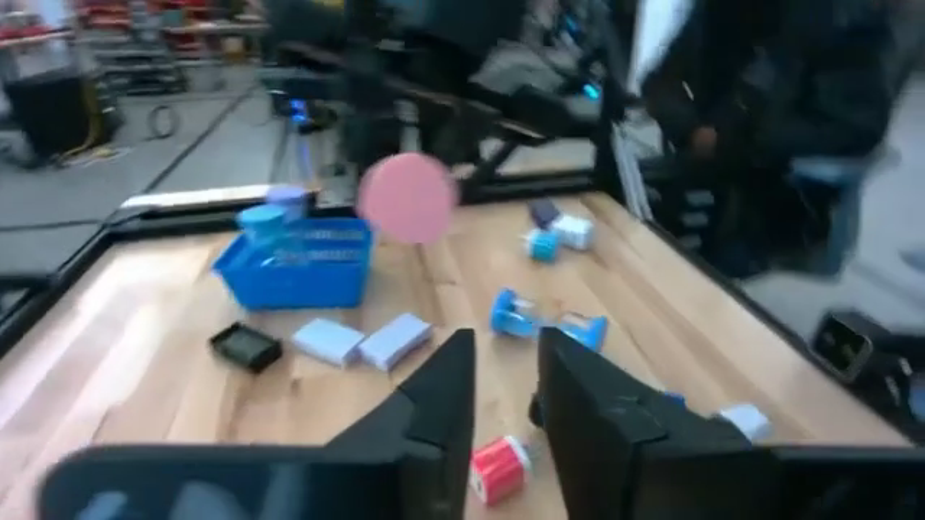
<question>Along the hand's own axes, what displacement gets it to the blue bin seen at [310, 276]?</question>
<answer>It's 17.0 cm left, 11.8 cm down and 34.3 cm forward in the gripper's frame.</answer>
